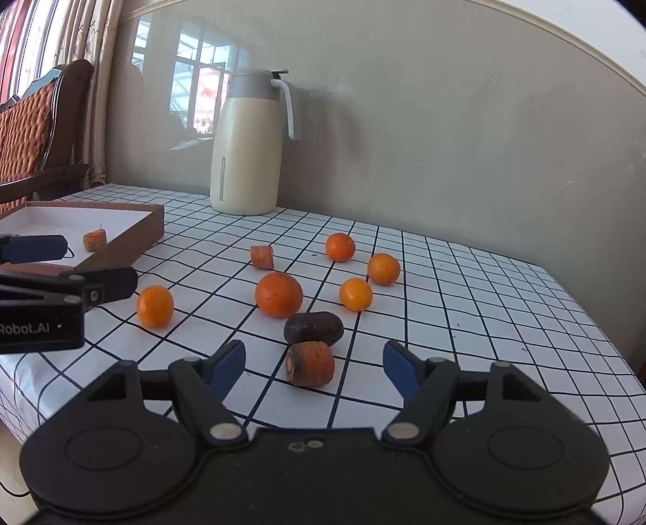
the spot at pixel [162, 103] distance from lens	0.63 metres
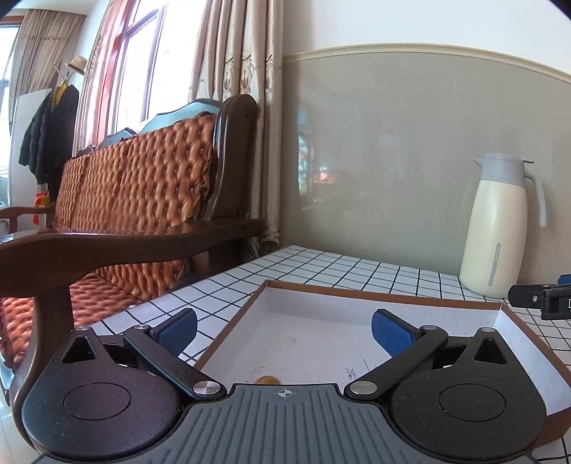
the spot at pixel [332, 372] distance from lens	0.24 metres
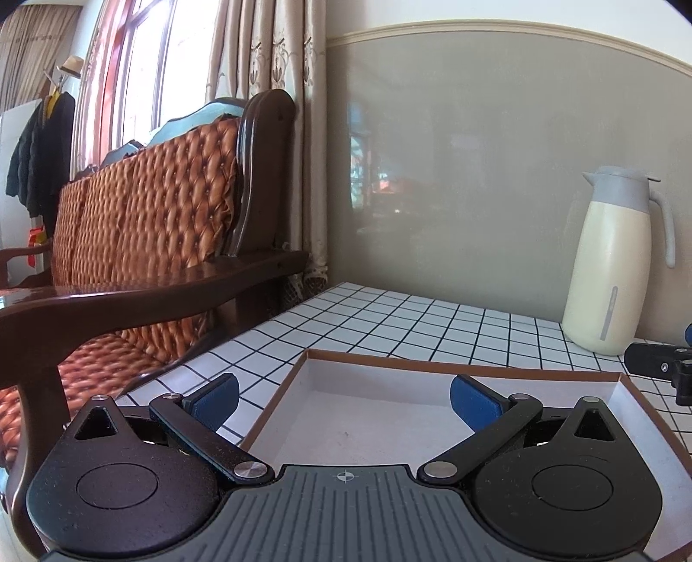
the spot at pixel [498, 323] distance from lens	0.49 metres
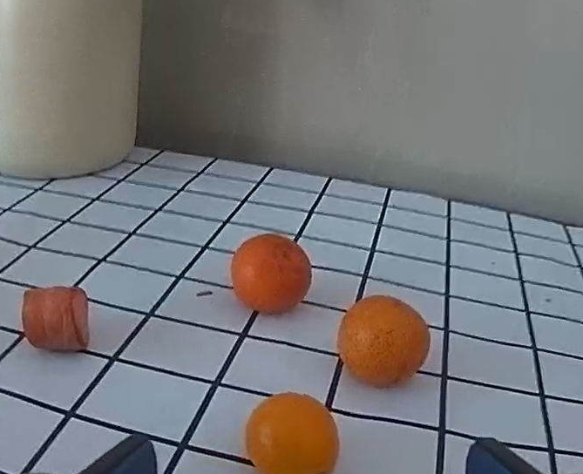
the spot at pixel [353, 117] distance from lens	0.54 metres
